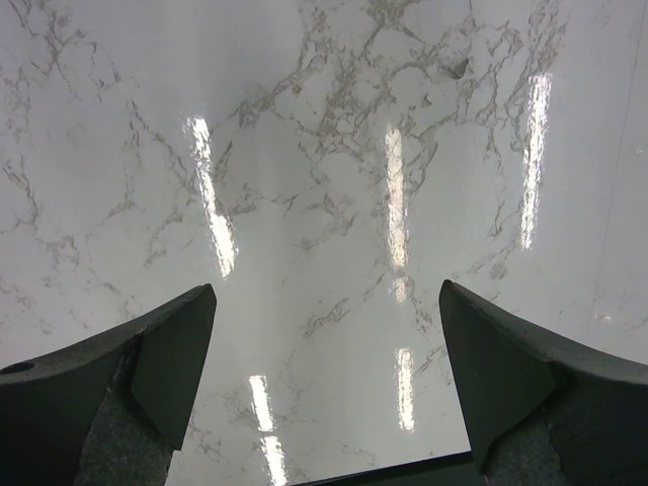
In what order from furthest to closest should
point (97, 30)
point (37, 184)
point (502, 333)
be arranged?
point (37, 184) → point (97, 30) → point (502, 333)

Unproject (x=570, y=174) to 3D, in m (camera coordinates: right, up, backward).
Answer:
(0.155, 0.045, -0.253)

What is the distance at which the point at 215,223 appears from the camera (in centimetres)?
23.4

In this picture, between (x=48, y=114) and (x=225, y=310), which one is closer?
(x=48, y=114)

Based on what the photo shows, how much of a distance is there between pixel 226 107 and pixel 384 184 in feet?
0.326

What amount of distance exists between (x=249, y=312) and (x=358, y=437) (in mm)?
142

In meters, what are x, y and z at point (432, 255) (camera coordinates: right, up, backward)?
(0.068, -0.007, -0.261)

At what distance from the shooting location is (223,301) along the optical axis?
25.2 centimetres

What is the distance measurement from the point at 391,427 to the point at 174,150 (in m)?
0.256

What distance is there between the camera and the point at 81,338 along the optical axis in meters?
0.248

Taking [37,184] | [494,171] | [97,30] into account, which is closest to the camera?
[97,30]

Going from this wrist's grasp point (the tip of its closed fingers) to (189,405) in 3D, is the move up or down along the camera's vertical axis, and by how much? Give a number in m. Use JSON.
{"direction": "down", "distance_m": 0.032}

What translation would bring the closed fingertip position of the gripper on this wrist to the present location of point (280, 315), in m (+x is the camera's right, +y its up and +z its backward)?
(-0.031, -0.028, -0.112)

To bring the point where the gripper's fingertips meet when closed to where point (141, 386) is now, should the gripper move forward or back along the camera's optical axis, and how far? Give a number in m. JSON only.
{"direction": "back", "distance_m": 0.057}

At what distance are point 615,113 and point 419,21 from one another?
13.8 cm

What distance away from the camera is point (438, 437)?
32.3cm

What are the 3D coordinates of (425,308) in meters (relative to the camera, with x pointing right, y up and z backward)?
(0.066, -0.044, -0.275)

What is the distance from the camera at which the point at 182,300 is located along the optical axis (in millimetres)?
125

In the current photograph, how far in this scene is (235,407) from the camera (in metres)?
0.284

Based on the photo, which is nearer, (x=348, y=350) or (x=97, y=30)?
(x=97, y=30)

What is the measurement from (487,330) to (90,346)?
0.319 feet

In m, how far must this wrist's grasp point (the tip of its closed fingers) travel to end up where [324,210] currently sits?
0.099

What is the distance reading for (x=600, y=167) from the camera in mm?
254

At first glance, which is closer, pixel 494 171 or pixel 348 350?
pixel 494 171

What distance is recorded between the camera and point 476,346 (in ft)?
0.375

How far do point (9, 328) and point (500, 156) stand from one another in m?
0.318

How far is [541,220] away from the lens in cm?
26.2
